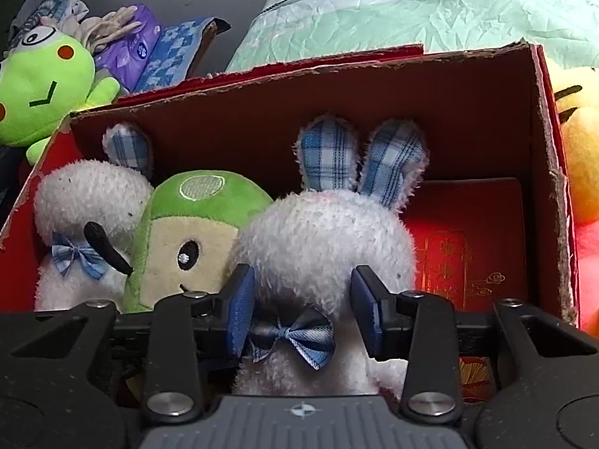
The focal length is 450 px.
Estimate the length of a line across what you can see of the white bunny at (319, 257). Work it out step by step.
Real size: about 7.6 cm
Edge pixels: (233, 248), (415, 267)
Size in pixels = sqrt((415 - 233)^2 + (267 - 248)^2) = 183 px
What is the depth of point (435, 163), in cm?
23.5
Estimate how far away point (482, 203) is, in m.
0.23
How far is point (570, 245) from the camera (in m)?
0.11
